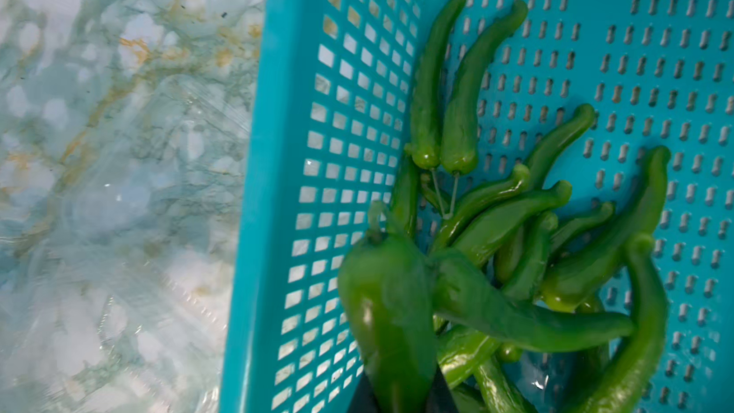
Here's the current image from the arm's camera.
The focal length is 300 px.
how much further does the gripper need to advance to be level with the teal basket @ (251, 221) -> ~1.4 inches.
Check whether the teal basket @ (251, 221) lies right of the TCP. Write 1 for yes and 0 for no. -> 0
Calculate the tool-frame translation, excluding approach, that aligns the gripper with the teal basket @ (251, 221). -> Left 2.1 inches, up 1.3 inches.
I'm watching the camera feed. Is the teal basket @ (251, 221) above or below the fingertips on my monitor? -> Above.
